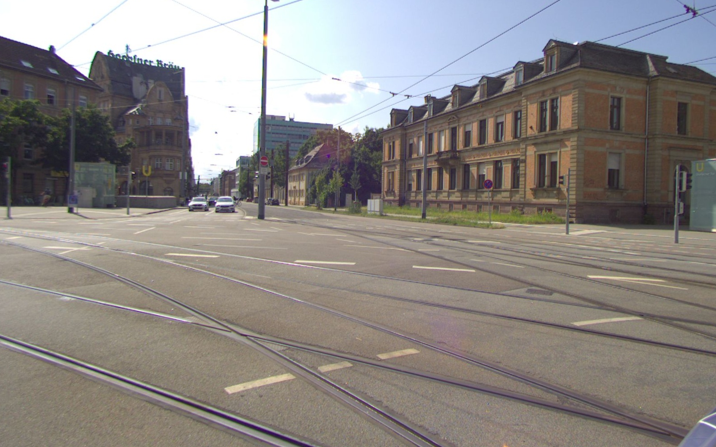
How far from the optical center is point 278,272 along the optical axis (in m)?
8.73

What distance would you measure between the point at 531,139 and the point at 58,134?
48924mm

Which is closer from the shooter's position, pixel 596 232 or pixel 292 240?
pixel 292 240

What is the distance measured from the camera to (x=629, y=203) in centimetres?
3330

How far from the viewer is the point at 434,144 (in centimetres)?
5254

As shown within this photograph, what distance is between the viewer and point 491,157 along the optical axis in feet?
139

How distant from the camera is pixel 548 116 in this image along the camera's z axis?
36282 mm

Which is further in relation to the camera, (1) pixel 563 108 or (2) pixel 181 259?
(1) pixel 563 108

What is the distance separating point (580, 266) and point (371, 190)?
65.2 meters

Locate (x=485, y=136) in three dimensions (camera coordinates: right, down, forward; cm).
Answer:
(1260, -824, 4365)

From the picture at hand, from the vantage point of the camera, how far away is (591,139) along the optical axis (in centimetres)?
3204

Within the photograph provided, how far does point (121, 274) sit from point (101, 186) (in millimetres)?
39517

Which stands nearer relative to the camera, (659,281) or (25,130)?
(659,281)

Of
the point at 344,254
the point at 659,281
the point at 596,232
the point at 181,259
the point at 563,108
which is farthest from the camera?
the point at 563,108

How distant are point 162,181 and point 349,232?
199ft

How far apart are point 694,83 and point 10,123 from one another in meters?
60.8

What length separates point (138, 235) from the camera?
15.7m

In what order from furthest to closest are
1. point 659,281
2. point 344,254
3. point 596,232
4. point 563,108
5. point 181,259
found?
point 563,108
point 596,232
point 344,254
point 181,259
point 659,281

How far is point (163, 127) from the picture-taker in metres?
70.6

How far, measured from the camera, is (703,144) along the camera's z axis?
1380 inches

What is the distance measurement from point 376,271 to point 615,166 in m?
30.9

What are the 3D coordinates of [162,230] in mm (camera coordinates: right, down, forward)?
(-7719, 273, 17595)

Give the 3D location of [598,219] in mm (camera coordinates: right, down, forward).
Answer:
(17364, -284, 32384)
